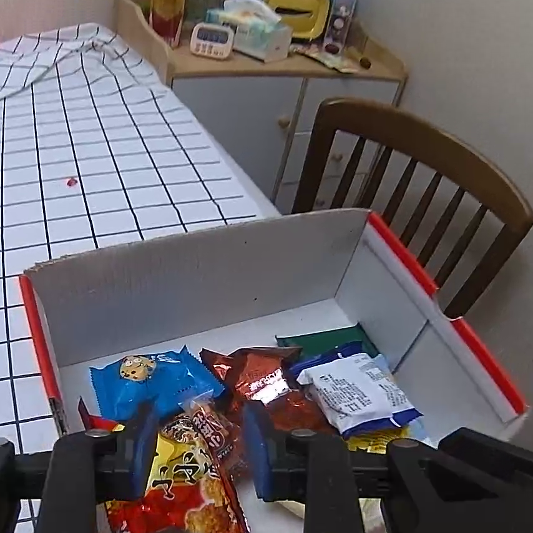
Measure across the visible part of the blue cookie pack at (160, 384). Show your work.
Real span ≈ 8.3 cm
Opposite edges: (95, 394), (214, 376)
Span in pixels = √((214 - 95)² + (394 - 376)²) = 120 px
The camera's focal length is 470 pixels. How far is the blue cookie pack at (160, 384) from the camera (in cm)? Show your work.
Depth = focal length · real span / span in pixels = 470 · 8.3 / 120 = 32.5 cm
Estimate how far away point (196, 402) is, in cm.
30.1
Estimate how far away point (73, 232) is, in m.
0.465
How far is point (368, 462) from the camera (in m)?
0.096
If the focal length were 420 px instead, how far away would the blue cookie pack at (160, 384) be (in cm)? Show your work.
Depth = focal length · real span / span in pixels = 420 · 8.3 / 120 = 29.1 cm
